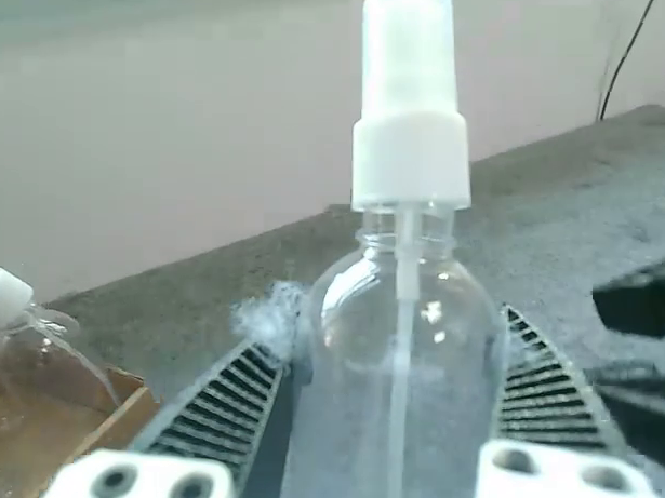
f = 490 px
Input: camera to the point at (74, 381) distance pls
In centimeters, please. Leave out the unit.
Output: 31.0
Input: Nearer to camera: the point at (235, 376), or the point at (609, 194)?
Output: point at (235, 376)
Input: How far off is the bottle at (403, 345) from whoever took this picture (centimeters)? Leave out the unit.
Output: 8.8
